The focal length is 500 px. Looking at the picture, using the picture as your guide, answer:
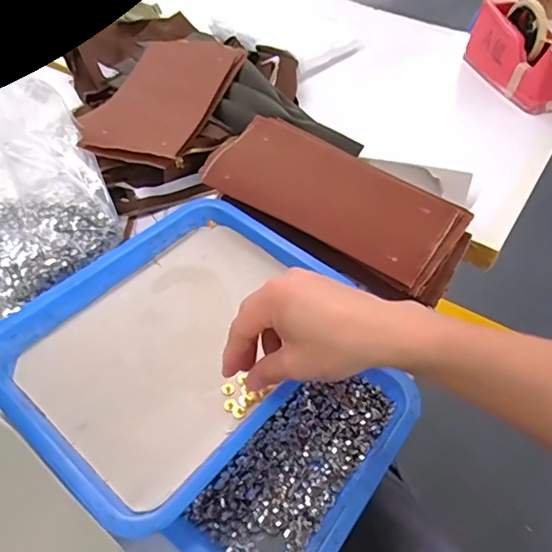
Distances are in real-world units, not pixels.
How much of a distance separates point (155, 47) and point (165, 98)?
0.144m

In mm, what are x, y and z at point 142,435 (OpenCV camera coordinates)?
(-108, 129, 401)

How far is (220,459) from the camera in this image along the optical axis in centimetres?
37.3

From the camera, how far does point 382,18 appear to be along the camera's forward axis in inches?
38.08

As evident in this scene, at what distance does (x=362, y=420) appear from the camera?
431 millimetres

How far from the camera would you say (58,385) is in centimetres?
41.3

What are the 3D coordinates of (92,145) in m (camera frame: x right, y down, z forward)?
(-0.206, -0.146, 0.557)

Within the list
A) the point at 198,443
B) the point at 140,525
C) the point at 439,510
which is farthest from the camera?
the point at 439,510

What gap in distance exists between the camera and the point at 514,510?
1038mm

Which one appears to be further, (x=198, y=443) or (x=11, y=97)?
(x=11, y=97)

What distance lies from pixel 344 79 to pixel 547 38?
41.4cm

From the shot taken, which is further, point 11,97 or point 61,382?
point 11,97

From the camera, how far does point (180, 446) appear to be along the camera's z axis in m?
0.394

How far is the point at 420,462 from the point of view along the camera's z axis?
111.0 cm

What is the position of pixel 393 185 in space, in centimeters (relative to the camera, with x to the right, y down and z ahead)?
(12.3, -9.5, 52.2)

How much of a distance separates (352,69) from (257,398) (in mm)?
820

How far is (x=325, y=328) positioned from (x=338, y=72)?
33.83 inches

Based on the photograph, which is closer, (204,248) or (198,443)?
(198,443)

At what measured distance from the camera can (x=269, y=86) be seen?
686 mm

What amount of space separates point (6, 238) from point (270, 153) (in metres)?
0.283

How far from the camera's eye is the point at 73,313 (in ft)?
1.489

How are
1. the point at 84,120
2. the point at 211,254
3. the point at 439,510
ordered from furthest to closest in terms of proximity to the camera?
the point at 439,510 > the point at 84,120 > the point at 211,254

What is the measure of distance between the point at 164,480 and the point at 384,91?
0.865m
